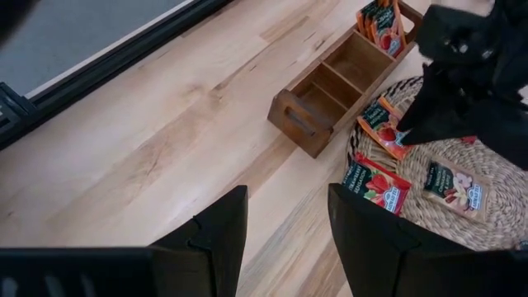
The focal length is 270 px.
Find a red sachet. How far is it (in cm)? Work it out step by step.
Location: (371, 181)
Edge pixels: (349, 169), (404, 198)
Size in the image = √((404 − 349)² + (198 − 169)²) = 62 px
Real size ≈ 7.2 cm
Distance = focal length × real size ÷ size in the image = 270 × 7.2 ÷ 62 = 31.4 cm
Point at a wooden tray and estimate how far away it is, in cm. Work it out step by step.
Location: (322, 101)
Edge pixels: (328, 49), (372, 96)
Size in the image = √((372 − 328)² + (96 − 49)²) = 64 px
Real size ≈ 7.9 cm
Distance = focal length × real size ÷ size in the image = 270 × 7.9 ÷ 64 = 33.3 cm
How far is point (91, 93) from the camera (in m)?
0.315
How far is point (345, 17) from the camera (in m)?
0.434
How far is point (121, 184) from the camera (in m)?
0.281
